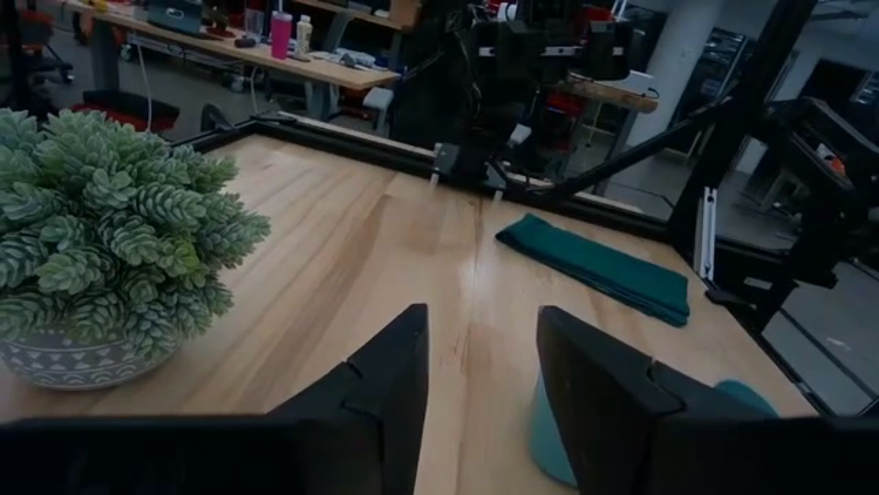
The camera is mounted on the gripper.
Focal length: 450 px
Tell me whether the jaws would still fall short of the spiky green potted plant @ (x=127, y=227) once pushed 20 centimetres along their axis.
no

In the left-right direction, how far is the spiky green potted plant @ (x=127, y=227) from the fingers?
left 15.5 centimetres

